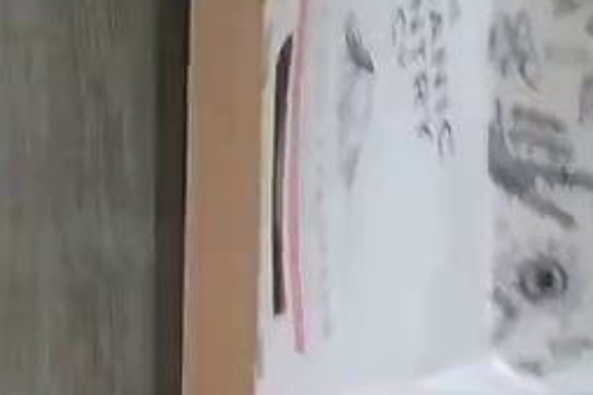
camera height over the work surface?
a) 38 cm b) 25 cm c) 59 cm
a)
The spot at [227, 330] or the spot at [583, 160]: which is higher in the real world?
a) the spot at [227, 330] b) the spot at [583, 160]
b)
